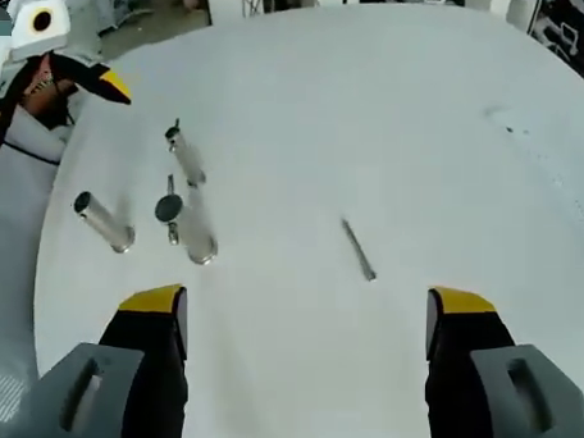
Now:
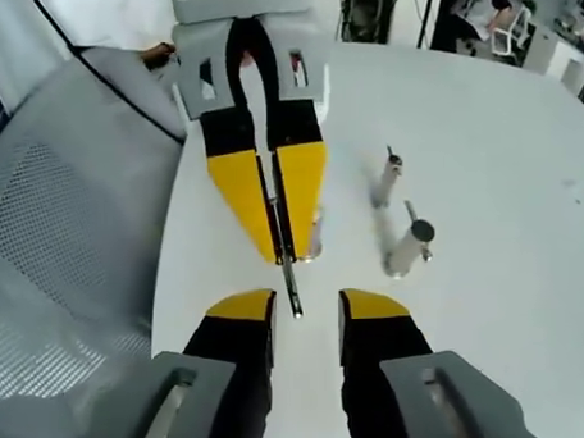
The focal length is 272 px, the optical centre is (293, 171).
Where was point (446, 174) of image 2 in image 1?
[287, 133]
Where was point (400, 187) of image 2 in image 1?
[222, 160]
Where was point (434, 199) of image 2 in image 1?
[264, 165]
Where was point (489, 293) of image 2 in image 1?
[340, 279]
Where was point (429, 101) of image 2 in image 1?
[291, 57]
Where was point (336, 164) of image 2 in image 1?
[160, 151]
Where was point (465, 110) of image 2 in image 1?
[338, 56]
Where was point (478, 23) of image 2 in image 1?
out of view
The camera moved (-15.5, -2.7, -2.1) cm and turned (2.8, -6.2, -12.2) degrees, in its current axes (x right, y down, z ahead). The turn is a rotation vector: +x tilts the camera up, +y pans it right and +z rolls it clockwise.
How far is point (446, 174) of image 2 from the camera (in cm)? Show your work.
Same point in image 1: (287, 133)
Lens distortion: too large to triangulate
Depth by eye ~ 29.3 cm
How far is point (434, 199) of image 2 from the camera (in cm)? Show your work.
Same point in image 1: (264, 165)
Lens distortion: too large to triangulate
Depth by eye ~ 27.0 cm
